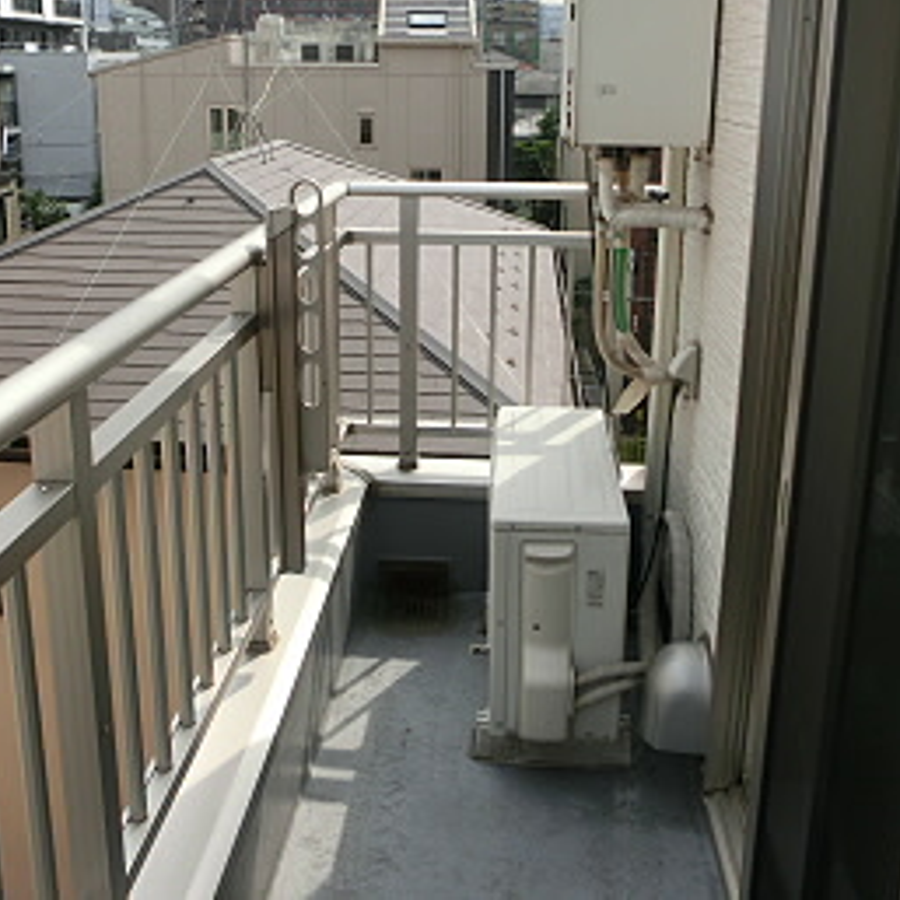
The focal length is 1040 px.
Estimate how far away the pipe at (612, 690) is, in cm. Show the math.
Edge pixels: (572, 699), (645, 676)
Real span ≈ 16.7 cm
Span in pixels = √((645 − 572)² + (699 − 676)²) = 77 px
Distance = focal length × real span / span in pixels = 1040 × 16.7 / 77 = 225.6 cm
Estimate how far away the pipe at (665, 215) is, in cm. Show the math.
Edge pixels: (606, 217), (712, 221)
Real span ≈ 25.6 cm
Span in pixels = √((712 − 606)² + (221 − 217)²) = 106 px
Distance = focal length × real span / span in pixels = 1040 × 25.6 / 106 = 251.2 cm
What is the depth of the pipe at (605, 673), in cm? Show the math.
Edge pixels: (575, 680), (645, 666)
Real span ≈ 15.6 cm
Span in pixels = √((645 − 575)² + (680 − 666)²) = 71 px
Distance = focal length × real span / span in pixels = 1040 × 15.6 / 71 = 228.5 cm
